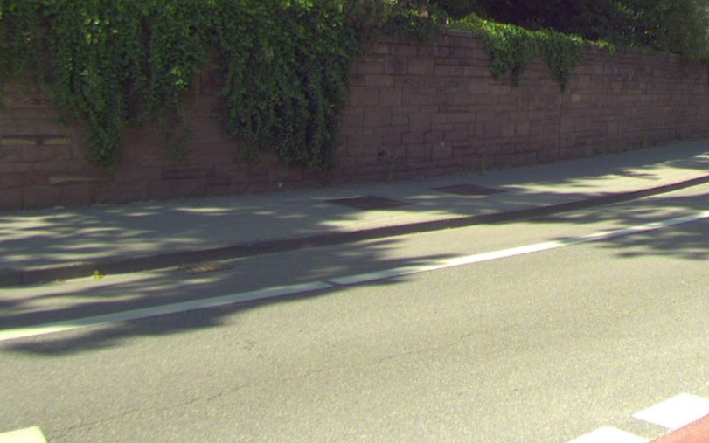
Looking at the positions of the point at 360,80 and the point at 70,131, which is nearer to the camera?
the point at 70,131

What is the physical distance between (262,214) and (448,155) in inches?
197

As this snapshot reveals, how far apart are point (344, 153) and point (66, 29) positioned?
4330 mm

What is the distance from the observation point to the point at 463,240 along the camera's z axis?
9363mm

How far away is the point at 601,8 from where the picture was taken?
21.4 meters

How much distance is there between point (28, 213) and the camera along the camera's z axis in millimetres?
10185

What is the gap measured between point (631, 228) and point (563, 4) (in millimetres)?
12600

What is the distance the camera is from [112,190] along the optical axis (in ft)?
36.2

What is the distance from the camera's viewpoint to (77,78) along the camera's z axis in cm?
1047

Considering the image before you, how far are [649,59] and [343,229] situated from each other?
1336cm

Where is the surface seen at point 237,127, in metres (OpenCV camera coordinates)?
(-1.52, -1.21, 11.58)

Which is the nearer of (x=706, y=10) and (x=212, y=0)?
(x=212, y=0)

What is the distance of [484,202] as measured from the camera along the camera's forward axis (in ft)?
38.1

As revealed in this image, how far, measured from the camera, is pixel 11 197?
1049cm

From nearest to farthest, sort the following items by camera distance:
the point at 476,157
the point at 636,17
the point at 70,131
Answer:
1. the point at 70,131
2. the point at 476,157
3. the point at 636,17

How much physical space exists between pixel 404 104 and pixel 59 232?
20.1 ft

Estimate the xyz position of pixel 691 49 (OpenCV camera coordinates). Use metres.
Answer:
(8.88, -4.30, 21.77)

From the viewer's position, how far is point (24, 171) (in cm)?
1052

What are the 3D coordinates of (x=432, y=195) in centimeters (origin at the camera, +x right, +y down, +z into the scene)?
(108, -35, 1204)

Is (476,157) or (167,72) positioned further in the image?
(476,157)

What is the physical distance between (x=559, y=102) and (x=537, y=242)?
8.65 m

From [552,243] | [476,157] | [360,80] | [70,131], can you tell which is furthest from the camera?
[476,157]

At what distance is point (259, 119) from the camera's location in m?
11.7
